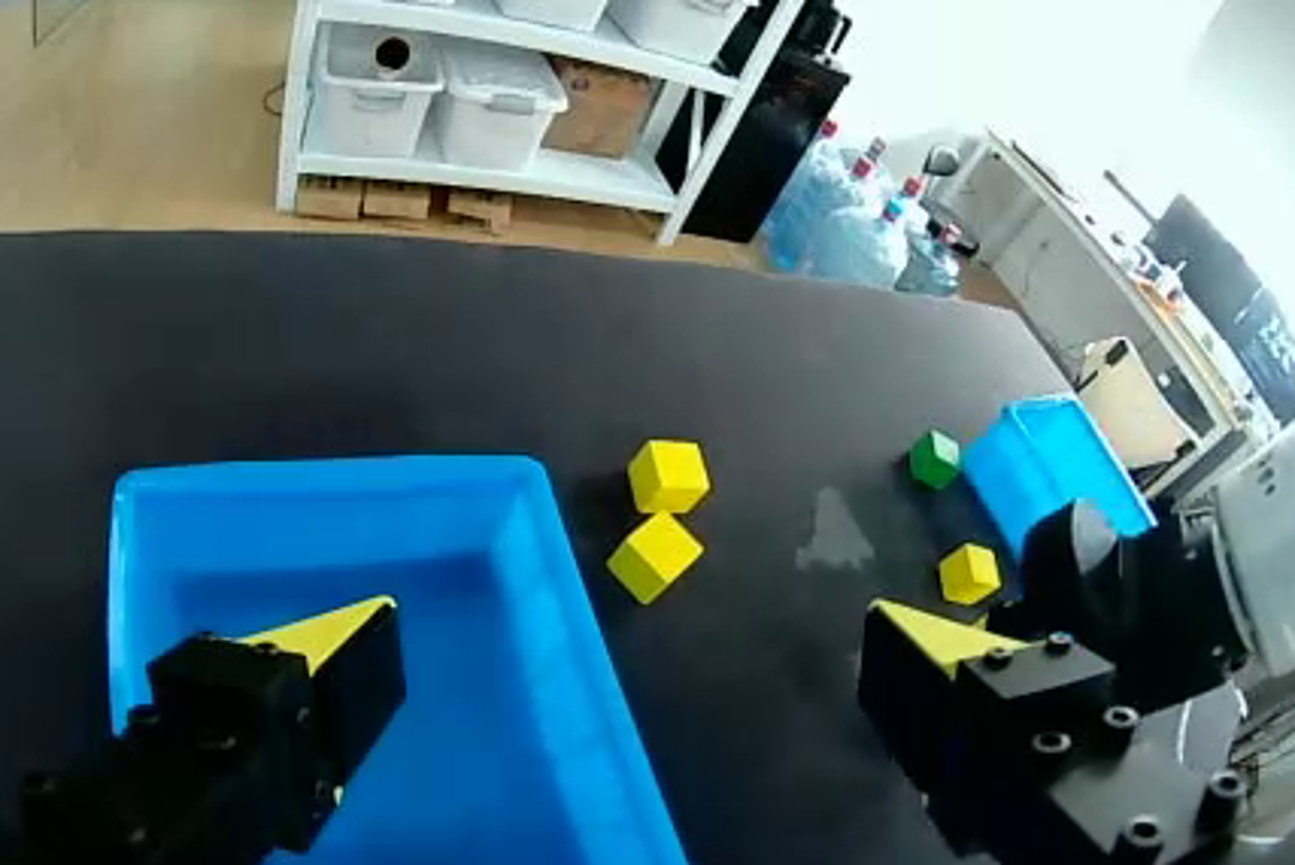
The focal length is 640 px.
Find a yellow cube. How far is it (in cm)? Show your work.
Position in the image: (656, 547)
Opposite edges: (624, 585), (684, 525)
Apparent span = √((684 − 624)² + (585 − 525)²) = 85 px
Actual span ≈ 4.2 cm
Distance from the camera = focal length × actual span / apparent span = 640 × 4.2 / 85 = 31.6 cm
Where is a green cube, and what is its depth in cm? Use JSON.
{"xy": [935, 456], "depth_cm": 44.6}
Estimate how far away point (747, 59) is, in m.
1.501
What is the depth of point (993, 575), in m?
0.378
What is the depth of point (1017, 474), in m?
0.444
